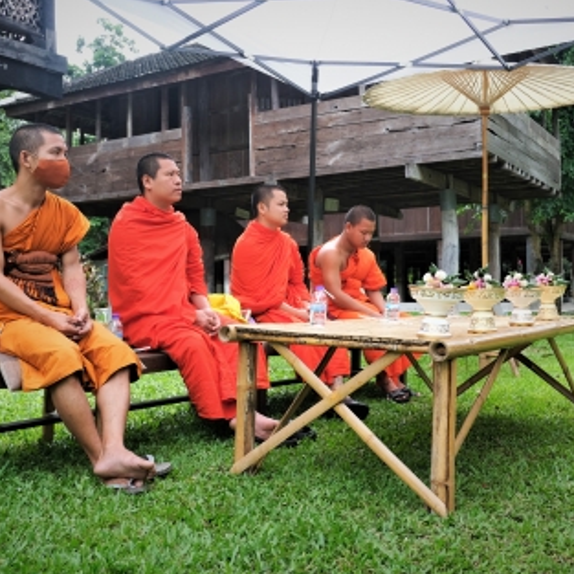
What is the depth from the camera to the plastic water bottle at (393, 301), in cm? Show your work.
Edge pixels: (393, 287), (392, 320)
Real size across the view ~ 19.6 cm
Apparent size = sqrt((393 - 392)**2 + (320 - 287)**2) = 33 px
Focal length ~ 720 px
Distance from the camera = focal length * real size / apparent size = 720 * 19.6 / 33 = 427.6 cm
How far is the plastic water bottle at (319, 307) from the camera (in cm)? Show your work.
Edge pixels: (318, 285), (317, 325)
Real size across the view ~ 20.7 cm
Apparent size = sqrt((318 - 317)**2 + (325 - 285)**2) = 40 px
Distance from the camera = focal length * real size / apparent size = 720 * 20.7 / 40 = 372.6 cm
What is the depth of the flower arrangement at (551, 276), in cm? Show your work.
Edge pixels: (535, 282), (568, 281)
Real size across the view ~ 20.5 cm
Apparent size = sqrt((568 - 535)**2 + (282 - 281)**2) = 33 px
Distance from the camera = focal length * real size / apparent size = 720 * 20.5 / 33 = 447.3 cm
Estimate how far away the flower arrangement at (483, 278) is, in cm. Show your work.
Edge pixels: (466, 286), (500, 286)
Real size across the view ~ 18.3 cm
Apparent size = 500 - 466 = 34 px
Distance from the camera = focal length * real size / apparent size = 720 * 18.3 / 34 = 387.5 cm
